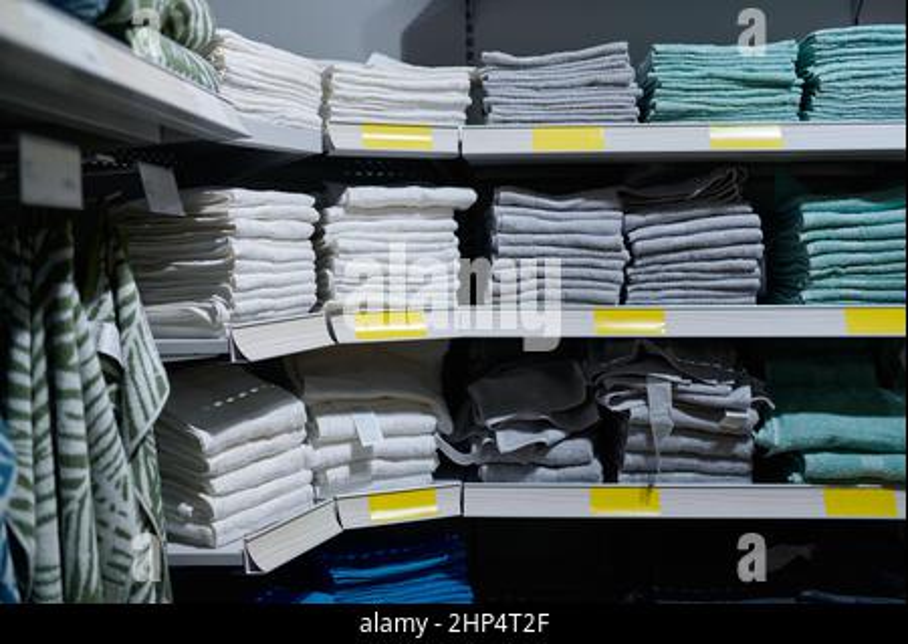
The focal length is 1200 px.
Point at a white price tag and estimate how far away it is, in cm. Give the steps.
Pixel: (49, 174)
Endpoints: (25, 134), (75, 208)
Span in pixels = sqrt((75 - 25)**2 + (208 - 134)**2) = 89 px
Real span ~ 11.1 cm
Distance = focal length * real span / span in pixels = 1200 * 11.1 / 89 = 149.7 cm
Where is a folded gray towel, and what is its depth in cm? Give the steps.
Pixel: (541, 473)
Endpoints: (479, 473), (602, 473)
Span in pixels = 602 - 479 = 123 px
Real span ~ 22.7 cm
Distance = focal length * real span / span in pixels = 1200 * 22.7 / 123 = 221.5 cm
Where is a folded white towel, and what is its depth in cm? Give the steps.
Pixel: (231, 501)
Endpoints: (168, 509), (311, 483)
Span in pixels = sqrt((311 - 168)**2 + (509 - 483)**2) = 145 px
Real span ~ 22.7 cm
Distance = focal length * real span / span in pixels = 1200 * 22.7 / 145 = 187.9 cm
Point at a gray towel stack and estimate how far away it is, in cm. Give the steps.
Pixel: (678, 410)
Endpoints: (592, 346), (751, 465)
Span in pixels = sqrt((751 - 592)**2 + (465 - 346)**2) = 199 px
Real span ~ 36.6 cm
Distance = focal length * real span / span in pixels = 1200 * 36.6 / 199 = 220.7 cm
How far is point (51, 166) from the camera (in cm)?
148.2
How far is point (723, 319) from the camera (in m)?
2.120
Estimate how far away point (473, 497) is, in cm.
218.4
